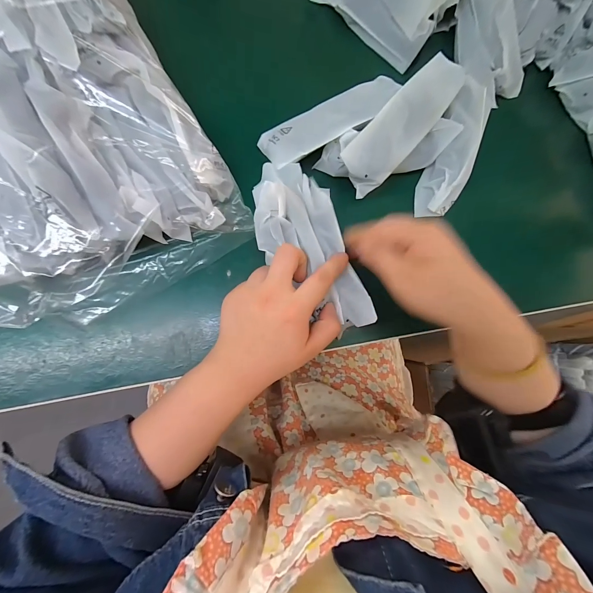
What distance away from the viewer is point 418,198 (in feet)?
0.968

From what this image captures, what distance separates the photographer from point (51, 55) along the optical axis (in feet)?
0.666

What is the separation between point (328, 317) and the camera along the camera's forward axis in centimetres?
23.3

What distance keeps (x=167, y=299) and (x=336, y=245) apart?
0.164 meters

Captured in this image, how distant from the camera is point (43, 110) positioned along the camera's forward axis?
0.202 m

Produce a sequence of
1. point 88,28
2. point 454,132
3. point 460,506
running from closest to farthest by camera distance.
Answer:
point 460,506 → point 88,28 → point 454,132

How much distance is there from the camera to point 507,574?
0.509 feet

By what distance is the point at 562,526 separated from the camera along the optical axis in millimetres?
172

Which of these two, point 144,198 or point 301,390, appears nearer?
point 144,198

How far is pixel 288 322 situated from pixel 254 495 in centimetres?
13.0

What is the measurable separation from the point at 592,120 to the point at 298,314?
420 mm

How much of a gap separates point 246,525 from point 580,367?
82.1cm

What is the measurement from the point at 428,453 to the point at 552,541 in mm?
85

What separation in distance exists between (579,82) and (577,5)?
0.082 meters

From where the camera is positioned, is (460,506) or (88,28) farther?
(88,28)

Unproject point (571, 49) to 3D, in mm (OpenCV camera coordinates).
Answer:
(317, -284, 317)

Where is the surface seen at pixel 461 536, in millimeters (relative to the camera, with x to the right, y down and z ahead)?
(105, 152, 175)

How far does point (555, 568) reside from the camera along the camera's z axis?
0.462 feet

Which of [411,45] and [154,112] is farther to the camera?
[411,45]

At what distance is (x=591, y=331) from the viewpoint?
2.351 feet

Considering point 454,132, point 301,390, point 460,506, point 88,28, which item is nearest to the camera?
point 460,506

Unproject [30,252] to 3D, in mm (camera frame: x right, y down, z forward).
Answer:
(-185, -31, 192)

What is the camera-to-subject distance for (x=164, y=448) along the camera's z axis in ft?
0.673
